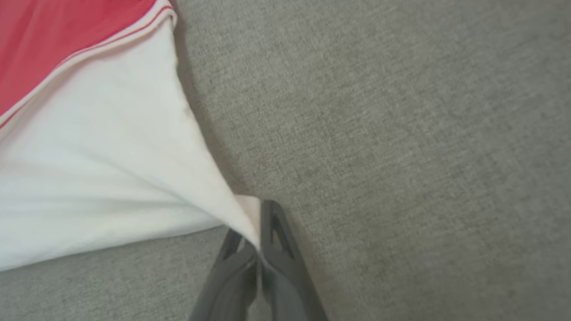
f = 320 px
**Question:** How far away does the surface at column 294, row 134 sit from the point where this was shot?
A: 5.7 centimetres
B: 11.4 centimetres
C: 16.1 centimetres
D: 8.0 centimetres
**Answer:** B

**Question:** Tell me how far into the scene the surface at column 512, row 90 sits, measured from the camera.
A: 5.2 centimetres
B: 9.8 centimetres
**Answer:** B

**Question:** The surface at column 514, row 120: more than 5 centimetres from the lens or not?
A: No
B: Yes
**Answer:** B

**Question:** What is the range offset of the surface at column 64, row 60 behind the surface at column 376, row 213?
A: 5.0 centimetres
B: 3.3 centimetres
C: 1.5 centimetres
D: 2.2 centimetres
**Answer:** A

**Question:** Is the surface at column 43, row 246 more remote from the camera than the surface at column 348, row 308?
A: Yes
B: No
**Answer:** A

